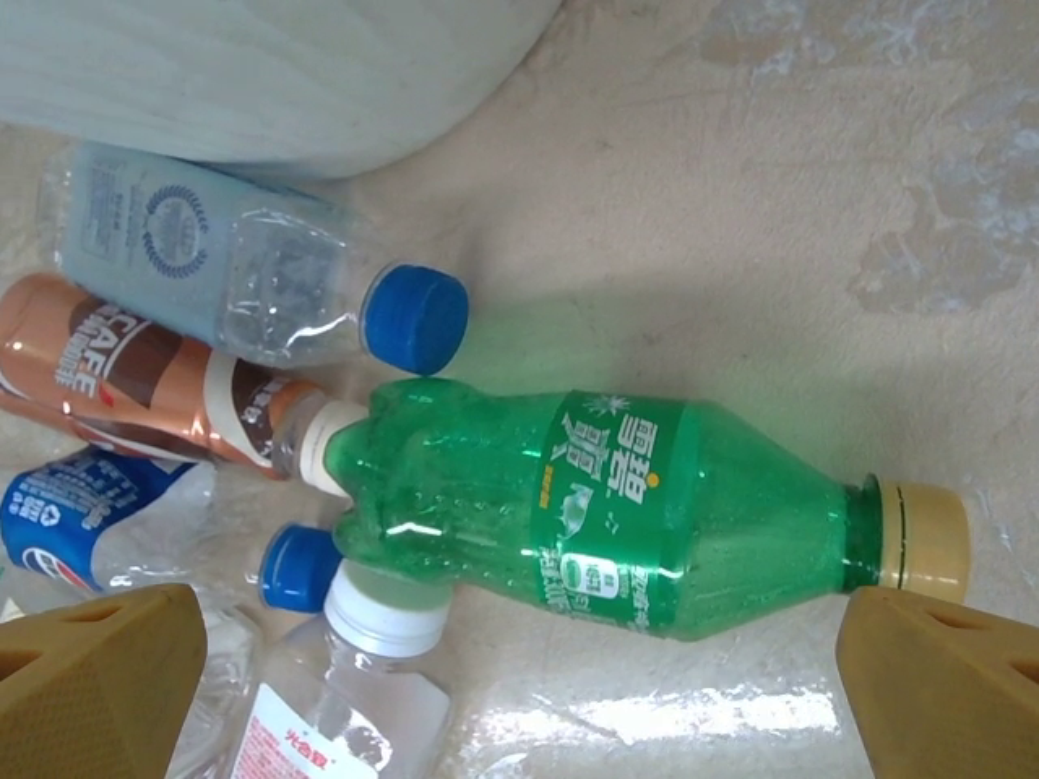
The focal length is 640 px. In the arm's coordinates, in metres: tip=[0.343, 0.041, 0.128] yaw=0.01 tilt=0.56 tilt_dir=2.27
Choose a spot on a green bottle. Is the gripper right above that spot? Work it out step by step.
Green bottle: at (643, 515)
Where the gripper would land: (613, 523)
Offset right in the picture ≈ 0.007 m
Offset up in the picture ≈ 0.003 m
Picture right, in the arm's axes = (cos(yaw), sin(yaw)) = (cos(0.01), sin(0.01)) = (1.000, 0.010)
Picture up, in the arm's axes = (-sin(yaw), cos(yaw)) = (-0.010, 1.000)
Move = offset right × picture right + offset up × picture up = 0.007 × (1.000, 0.010) + 0.003 × (-0.010, 1.000) = (0.007, 0.003) m
New position = tip + move = (0.343, 0.041) + (0.007, 0.003) = (0.350, 0.044) m
Distance to move = √(0.007² + 0.003²) = 0.008 m
Lined up (within 0.02 m)? 0.008 < 0.02, so yes
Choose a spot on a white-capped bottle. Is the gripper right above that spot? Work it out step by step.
White-capped bottle: at (351, 705)
Where the gripper would land: (613, 523)
Offset right in the picture ≈ -0.091 m
Offset up in the picture ≈ -0.073 m
Picture right, in the arm's axes = (cos(yaw), sin(yaw)) = (cos(0.01), sin(0.01)) = (1.000, 0.010)
Picture up, in the arm's axes = (-sin(yaw), cos(yaw)) = (-0.010, 1.000)
Move = offset right × picture right + offset up × picture up = -0.091 × (1.000, 0.010) + (-0.073) × (-0.010, 1.000) = (-0.090, -0.074) m
New position = tip + move = (0.343, 0.041) + (-0.090, -0.074) = (0.253, -0.033) m
Distance to move = √((-0.090)² + (-0.074)²) = 0.117 m
Lined up (within 0.02 m)? 0.117 ≥ 0.02, so no
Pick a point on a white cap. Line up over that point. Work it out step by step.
White cap: at (387, 615)
Where the gripper would land: (613, 523)
Offset right in the picture ≈ -0.076 m
Offset up in the picture ≈ -0.041 m
Picture right, in the arm's axes = (cos(yaw), sin(yaw)) = (cos(0.01), sin(0.01)) = (1.000, 0.010)
Picture up, in the arm's axes = (-sin(yaw), cos(yaw)) = (-0.010, 1.000)
Move = offset right × picture right + offset up × picture up = -0.076 × (1.000, 0.010) + (-0.041) × (-0.010, 1.000) = (-0.076, -0.042) m
New position = tip + move = (0.343, 0.041) + (-0.076, -0.042) = (0.267, -0.001) m
Distance to move = √((-0.076)² + (-0.042)²) = 0.087 m
Lined up already (within 0.02 m)? 0.087 ≥ 0.02, so no
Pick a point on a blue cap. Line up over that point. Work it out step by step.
Blue cap: at (416, 312)
Where the gripper would land: (613, 523)
Offset right in the picture ≈ -0.062 m
Offset up in the picture ≈ 0.052 m
Picture right, in the arm's axes = (cos(yaw), sin(yaw)) = (cos(0.01), sin(0.01)) = (1.000, 0.010)
Picture up, in the arm's axes = (-sin(yaw), cos(yaw)) = (-0.010, 1.000)
Move = offset right × picture right + offset up × picture up = -0.062 × (1.000, 0.010) + 0.052 × (-0.010, 1.000) = (-0.063, 0.051) m
New position = tip + move = (0.343, 0.041) + (-0.063, 0.051) = (0.280, 0.092) m
Distance to move = √((-0.063)² + 0.051²) = 0.081 m
Lined up already (within 0.02 m)? 0.081 ≥ 0.02, so no
